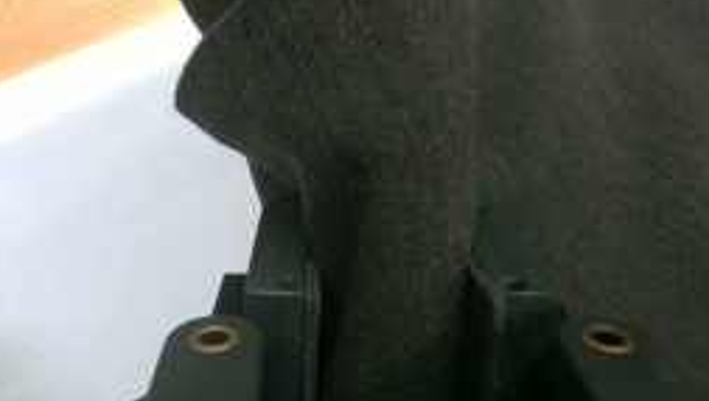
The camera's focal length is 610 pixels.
Where along the depth axis is the point at 68,180, counting from the camera? About 29.4 cm
In terms of depth, which comes first from the camera: the point at 536,307 or the point at 102,248? The point at 536,307
What's the distance to the point at 421,225 from the camera position? About 8.3 cm
